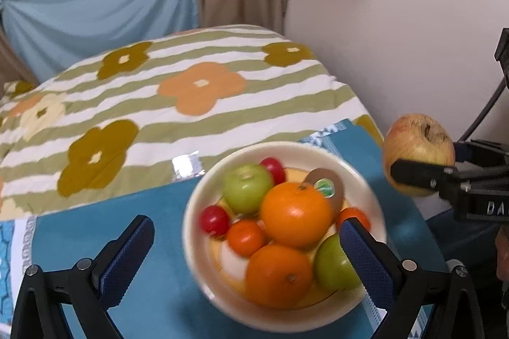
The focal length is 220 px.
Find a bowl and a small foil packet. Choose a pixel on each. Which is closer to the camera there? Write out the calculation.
Bowl: at (299, 156), depth ≈ 25.5 cm
Small foil packet: at (187, 165), depth ≈ 49.4 cm
Compare the depths: 25.5 < 49.4
Closer to the camera: bowl
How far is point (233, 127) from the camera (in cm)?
58.7
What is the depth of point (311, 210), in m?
0.161
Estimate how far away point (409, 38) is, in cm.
51.7
